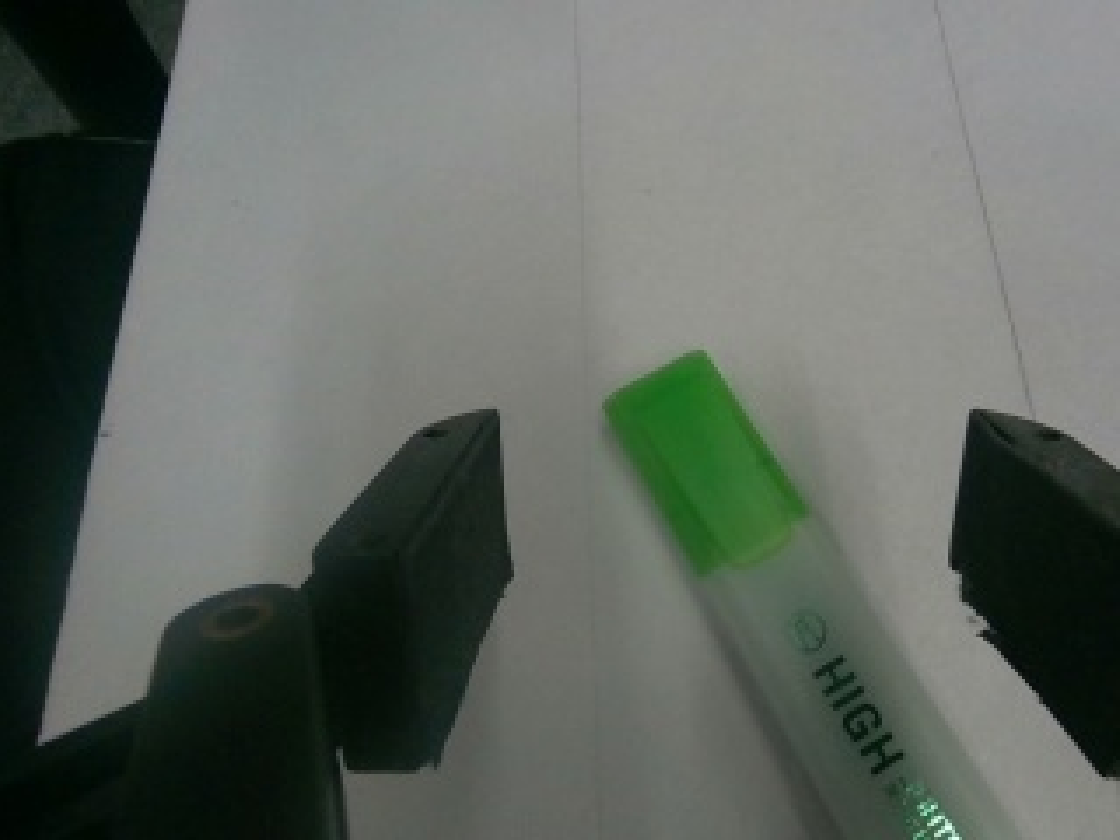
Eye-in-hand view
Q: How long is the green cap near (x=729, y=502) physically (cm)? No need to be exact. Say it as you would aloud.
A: Four centimetres
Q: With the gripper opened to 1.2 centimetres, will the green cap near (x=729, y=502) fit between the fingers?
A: No
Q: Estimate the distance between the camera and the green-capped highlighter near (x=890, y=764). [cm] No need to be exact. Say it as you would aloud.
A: Twelve centimetres
